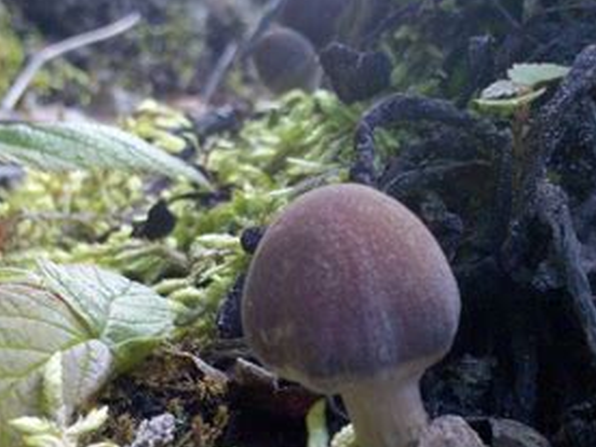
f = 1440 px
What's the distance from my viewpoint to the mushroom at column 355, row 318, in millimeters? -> Approximately 190 mm.
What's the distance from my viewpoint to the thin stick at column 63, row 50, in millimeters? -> Approximately 395 mm.
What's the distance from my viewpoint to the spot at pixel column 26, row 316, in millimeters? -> Approximately 212 mm.
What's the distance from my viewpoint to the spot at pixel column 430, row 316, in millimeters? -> Approximately 191 mm.
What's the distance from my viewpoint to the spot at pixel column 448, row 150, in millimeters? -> Approximately 232 mm.
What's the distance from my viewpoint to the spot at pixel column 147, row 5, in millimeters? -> Approximately 435 mm.
